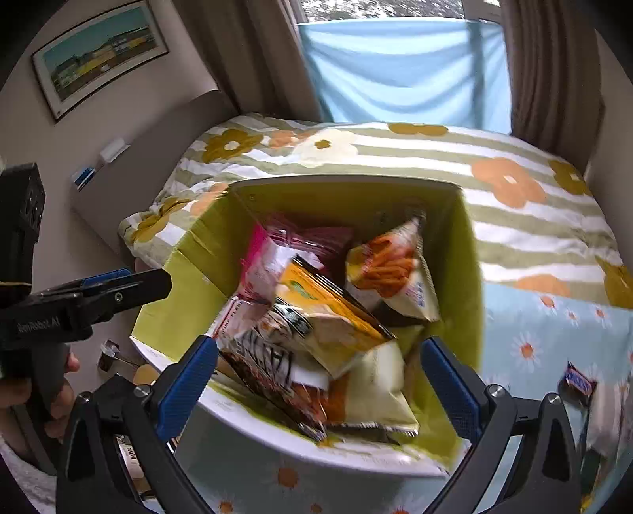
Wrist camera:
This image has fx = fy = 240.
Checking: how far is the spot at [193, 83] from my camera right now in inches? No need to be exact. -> 39 inches
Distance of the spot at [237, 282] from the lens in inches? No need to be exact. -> 14 inches
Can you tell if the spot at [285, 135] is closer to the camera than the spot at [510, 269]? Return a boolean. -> false
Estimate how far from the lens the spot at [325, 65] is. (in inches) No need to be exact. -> 39 inches
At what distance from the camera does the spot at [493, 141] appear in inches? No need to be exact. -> 27 inches
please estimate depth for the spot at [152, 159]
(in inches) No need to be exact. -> 36 inches
